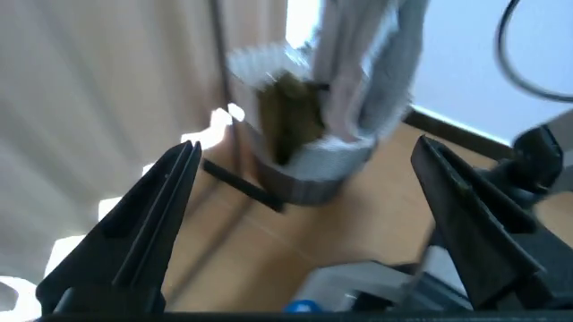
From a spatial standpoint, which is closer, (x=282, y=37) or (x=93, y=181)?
(x=93, y=181)

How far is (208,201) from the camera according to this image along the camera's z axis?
3.487ft

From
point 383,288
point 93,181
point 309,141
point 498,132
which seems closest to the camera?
point 383,288

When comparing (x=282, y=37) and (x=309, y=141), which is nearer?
(x=309, y=141)

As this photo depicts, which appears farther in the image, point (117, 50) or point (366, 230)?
point (366, 230)

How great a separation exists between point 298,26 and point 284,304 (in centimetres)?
120.8

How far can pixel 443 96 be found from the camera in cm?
129.5

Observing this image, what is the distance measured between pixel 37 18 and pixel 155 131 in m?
0.45

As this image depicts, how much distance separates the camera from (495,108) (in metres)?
1.22

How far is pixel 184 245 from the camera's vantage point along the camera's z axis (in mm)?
960

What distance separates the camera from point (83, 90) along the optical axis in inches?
28.55

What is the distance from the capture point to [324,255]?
3.096ft

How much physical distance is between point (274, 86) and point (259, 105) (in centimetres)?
6.6

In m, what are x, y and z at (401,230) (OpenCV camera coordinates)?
(0.410, 0.248, 1.020)

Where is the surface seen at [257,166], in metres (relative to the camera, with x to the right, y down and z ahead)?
(-0.099, 0.025, 1.060)

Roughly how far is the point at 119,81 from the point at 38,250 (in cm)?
53.4

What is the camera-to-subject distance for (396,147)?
4.179 feet

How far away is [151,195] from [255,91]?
0.62 metres

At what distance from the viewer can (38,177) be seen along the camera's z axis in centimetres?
72.2

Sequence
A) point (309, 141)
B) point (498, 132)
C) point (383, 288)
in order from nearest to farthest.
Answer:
point (383, 288) → point (309, 141) → point (498, 132)

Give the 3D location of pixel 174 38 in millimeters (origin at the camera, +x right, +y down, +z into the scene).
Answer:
(-341, -376, 895)

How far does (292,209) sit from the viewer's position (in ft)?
3.43

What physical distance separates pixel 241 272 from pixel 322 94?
1.972 feet
